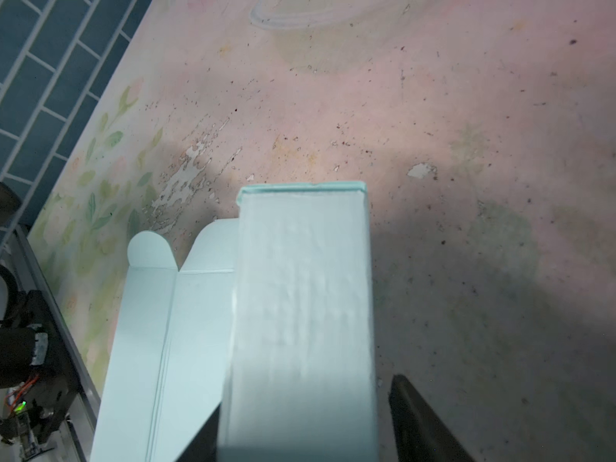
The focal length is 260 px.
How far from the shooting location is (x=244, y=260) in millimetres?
73

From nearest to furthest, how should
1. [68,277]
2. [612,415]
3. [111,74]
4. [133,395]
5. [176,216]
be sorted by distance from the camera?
[612,415] → [133,395] → [176,216] → [68,277] → [111,74]

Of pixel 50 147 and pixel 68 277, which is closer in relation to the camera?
pixel 68 277

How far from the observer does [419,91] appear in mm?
190

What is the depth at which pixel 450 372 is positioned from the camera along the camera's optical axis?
134 mm

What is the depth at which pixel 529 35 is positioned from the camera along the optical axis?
16.4 centimetres

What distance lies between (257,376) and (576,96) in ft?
0.685

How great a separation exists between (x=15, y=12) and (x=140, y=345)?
56.6cm

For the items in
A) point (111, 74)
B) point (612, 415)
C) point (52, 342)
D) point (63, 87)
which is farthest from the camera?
point (111, 74)

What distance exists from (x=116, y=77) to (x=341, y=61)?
447 millimetres

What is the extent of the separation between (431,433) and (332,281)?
0.045 meters

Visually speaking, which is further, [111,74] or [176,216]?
[111,74]

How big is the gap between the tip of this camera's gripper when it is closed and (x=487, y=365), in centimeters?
9.7

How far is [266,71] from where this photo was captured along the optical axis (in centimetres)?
28.0

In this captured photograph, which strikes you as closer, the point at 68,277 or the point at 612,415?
the point at 612,415

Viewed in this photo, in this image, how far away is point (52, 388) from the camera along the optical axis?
290 millimetres

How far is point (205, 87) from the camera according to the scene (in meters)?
0.330

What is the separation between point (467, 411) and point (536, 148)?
0.140 meters

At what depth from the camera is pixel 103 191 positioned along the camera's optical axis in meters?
0.384

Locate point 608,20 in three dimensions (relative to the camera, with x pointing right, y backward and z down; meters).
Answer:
(0.170, -0.146, -0.112)

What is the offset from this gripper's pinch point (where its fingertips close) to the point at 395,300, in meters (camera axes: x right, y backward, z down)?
(0.052, -0.066, -0.014)

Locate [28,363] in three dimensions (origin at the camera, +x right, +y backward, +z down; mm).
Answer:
(-318, -304, 141)

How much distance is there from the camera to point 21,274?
1.455 feet

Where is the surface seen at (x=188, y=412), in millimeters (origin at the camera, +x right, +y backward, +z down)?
(-79, -172, 114)

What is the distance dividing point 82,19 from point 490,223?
0.695m

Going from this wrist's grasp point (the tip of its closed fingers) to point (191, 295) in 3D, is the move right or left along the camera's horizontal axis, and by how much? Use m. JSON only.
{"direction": "left", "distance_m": 0.090}

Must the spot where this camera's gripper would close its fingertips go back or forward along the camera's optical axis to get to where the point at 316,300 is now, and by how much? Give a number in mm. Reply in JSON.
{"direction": "back", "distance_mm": 25}
